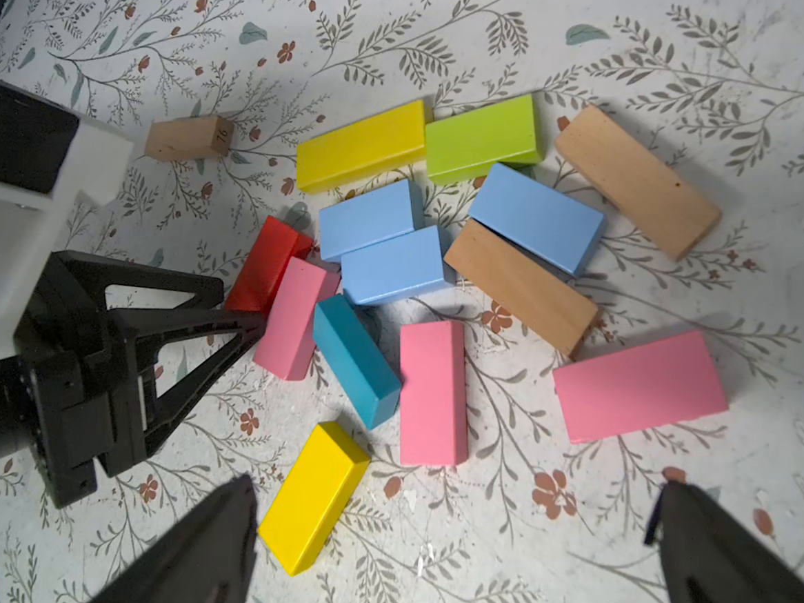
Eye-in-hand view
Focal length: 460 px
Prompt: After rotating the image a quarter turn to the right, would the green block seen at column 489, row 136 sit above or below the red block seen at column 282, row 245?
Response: Below

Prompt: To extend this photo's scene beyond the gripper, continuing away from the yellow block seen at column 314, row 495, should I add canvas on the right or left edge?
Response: Right

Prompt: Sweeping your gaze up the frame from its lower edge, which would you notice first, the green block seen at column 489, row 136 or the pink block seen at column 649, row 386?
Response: The pink block

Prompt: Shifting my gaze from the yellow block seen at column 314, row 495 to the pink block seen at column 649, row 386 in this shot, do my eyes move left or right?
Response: Right

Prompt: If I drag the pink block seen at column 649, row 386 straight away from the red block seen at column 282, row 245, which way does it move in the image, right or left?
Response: Right

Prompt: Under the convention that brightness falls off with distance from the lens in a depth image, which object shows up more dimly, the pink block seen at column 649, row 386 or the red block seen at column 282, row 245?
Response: The red block

